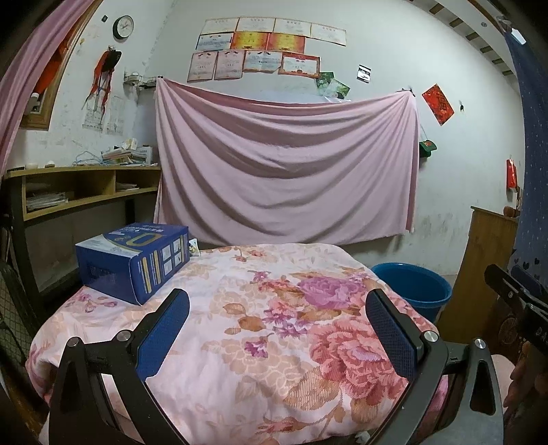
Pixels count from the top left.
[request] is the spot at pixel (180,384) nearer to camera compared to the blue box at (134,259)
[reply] yes
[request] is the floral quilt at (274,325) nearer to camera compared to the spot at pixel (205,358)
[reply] no
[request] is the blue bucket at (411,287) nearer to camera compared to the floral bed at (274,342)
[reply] no
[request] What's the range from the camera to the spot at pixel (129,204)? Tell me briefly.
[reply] Close to 1.275 m.
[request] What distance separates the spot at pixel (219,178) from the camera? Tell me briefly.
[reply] Approximately 1.216 m.
